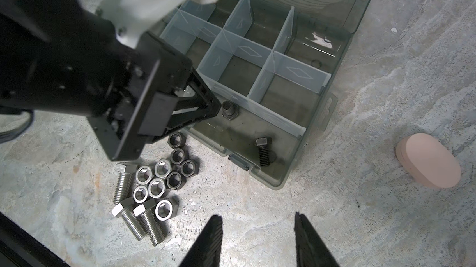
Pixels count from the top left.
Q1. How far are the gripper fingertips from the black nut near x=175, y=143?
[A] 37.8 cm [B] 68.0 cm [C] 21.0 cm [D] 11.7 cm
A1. C

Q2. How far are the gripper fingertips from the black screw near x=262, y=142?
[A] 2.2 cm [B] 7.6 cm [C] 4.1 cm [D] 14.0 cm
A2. D

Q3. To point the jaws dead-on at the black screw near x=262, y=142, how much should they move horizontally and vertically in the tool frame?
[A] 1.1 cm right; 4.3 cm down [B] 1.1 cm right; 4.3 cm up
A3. A

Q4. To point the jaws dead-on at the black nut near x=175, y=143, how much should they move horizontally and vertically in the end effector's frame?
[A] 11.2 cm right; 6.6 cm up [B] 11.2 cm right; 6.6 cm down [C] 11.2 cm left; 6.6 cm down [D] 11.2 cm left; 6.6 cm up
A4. C

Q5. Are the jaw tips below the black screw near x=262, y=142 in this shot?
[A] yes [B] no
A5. A

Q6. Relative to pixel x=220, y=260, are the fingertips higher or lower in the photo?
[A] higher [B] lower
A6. A

